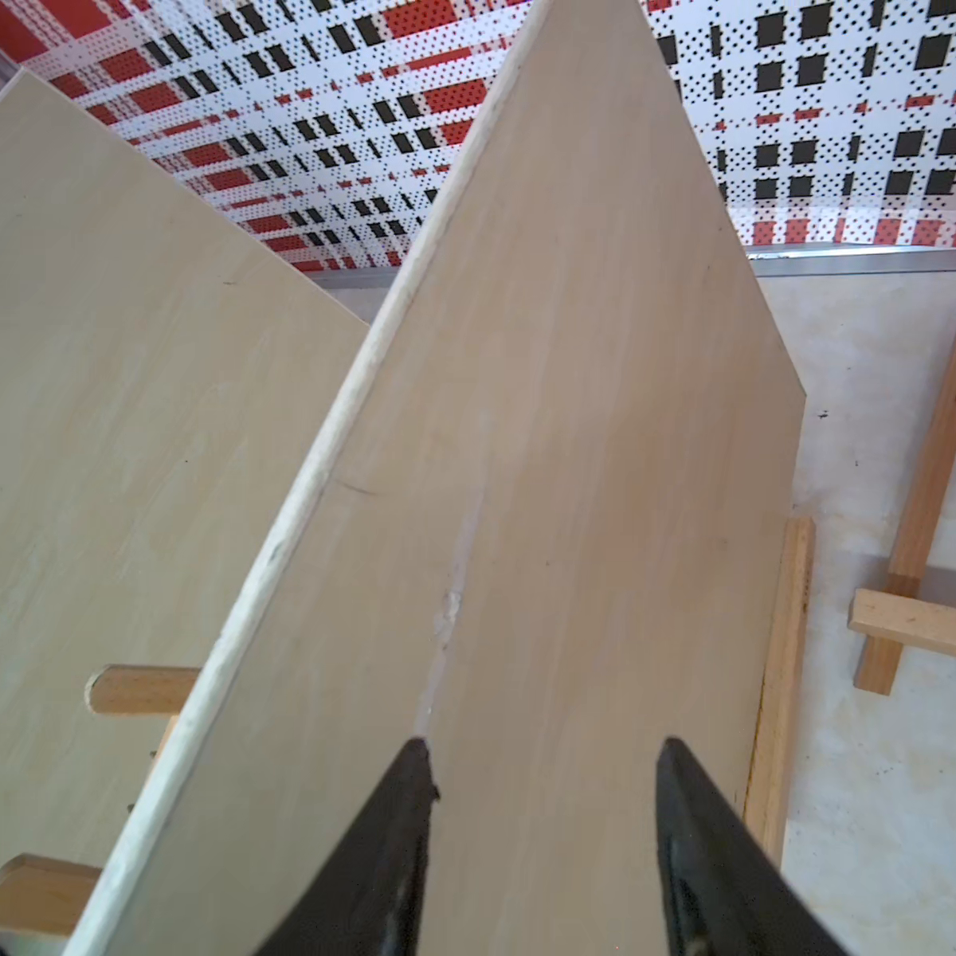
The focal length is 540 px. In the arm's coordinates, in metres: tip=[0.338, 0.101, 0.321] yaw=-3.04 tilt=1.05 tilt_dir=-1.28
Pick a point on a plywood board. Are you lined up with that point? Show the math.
Plywood board: at (17, 519)
Where the gripper would land if lowered vertically: (680, 814)
Error right in the image ≈ -0.303 m
Error up in the image ≈ 0.116 m
Image right, in the arm's axes = (cos(yaw), sin(yaw)) = (cos(-3.04), sin(-3.04)) = (-0.995, -0.101)
Image up, in the arm's axes = (-sin(yaw), cos(yaw)) = (0.101, -0.995)
Move = error right × image right + error up × image up = -0.303 × (-0.995, -0.101) + 0.116 × (0.101, -0.995) = (0.313, -0.085) m
New position = tip + move = (0.338, 0.101) + (0.313, -0.085) = (0.651, 0.016) m
Length of the move = √(0.313² + (-0.085)²) = 0.324 m
Lined up (within 0.02 m)? 0.324 ≥ 0.02, so no
